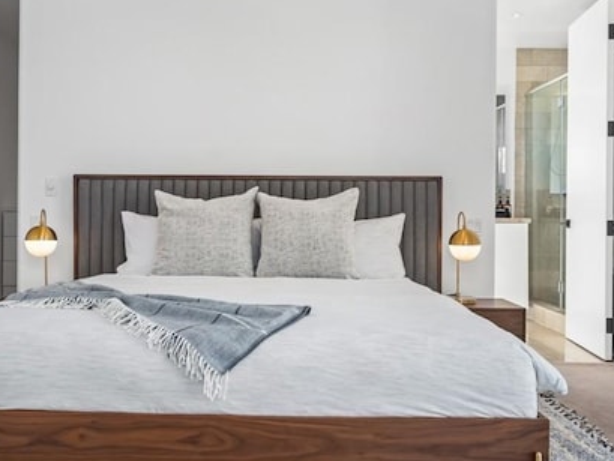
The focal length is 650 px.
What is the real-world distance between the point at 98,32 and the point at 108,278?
6.06 ft

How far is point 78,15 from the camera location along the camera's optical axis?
13.6 ft

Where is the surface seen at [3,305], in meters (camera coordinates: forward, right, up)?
(2.27, -1.08, -0.27)

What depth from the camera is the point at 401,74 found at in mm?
4185

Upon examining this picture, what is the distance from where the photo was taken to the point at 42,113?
4117 mm

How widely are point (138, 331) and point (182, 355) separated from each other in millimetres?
194

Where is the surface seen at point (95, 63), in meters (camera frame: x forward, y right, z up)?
(4.13, -1.36, 1.07)

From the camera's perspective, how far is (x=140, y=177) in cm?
405

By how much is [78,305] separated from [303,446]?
3.05 ft

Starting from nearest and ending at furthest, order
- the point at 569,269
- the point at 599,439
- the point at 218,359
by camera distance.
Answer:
the point at 218,359 < the point at 599,439 < the point at 569,269

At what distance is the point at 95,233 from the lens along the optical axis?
4.02 m

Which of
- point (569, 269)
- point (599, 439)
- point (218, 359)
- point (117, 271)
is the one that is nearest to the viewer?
point (218, 359)

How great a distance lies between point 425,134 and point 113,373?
283 centimetres

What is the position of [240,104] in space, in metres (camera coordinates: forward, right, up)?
(4.16, -0.42, 0.81)

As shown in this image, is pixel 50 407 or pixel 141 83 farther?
pixel 141 83

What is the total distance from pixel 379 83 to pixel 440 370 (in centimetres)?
261

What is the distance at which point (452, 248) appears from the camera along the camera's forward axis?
376cm

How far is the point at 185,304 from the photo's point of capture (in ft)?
7.49

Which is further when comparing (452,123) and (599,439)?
(452,123)

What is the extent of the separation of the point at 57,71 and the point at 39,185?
29.4 inches

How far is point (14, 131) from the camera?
5588 millimetres

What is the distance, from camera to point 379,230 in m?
3.75

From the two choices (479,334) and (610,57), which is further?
(610,57)
